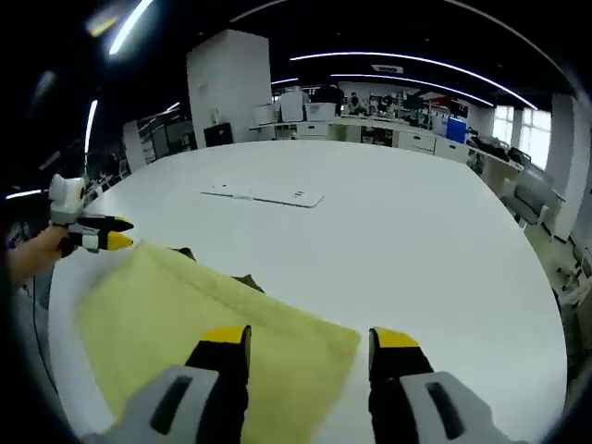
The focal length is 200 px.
How much further from the camera does the point at 430,183 appear to be than the point at 320,207?
(1) 0.139m
(2) 0.046m
(3) 0.244m
(4) 0.080m
Answer:
(4) 0.080m
Straight-line distance, the point at 221,133 to the point at 430,183?
(1) 1.714m
(2) 2.574m
Answer:
(2) 2.574m
For this image, determine the depth of the point at 166,148.
(1) 2.703m
(2) 4.274m
Answer:
(2) 4.274m
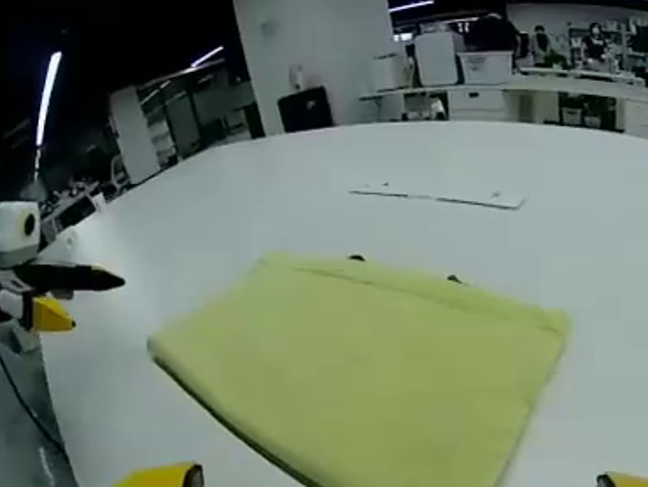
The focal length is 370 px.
How much further from the camera does the point at 307,107 appear to be than the point at 84,333?
(1) 3.797m
(2) 2.277m
Answer:
(2) 2.277m
Straight-line distance, the point at 281,62 to the point at 582,105?
(1) 1.766m
(2) 2.532m
(3) 1.232m
(4) 3.629m
Answer:
(4) 3.629m
For this image, determine the depth of the point at 319,70.
(1) 1.047m
(2) 1.699m
(3) 2.758m
(4) 0.645m
Answer:
(3) 2.758m
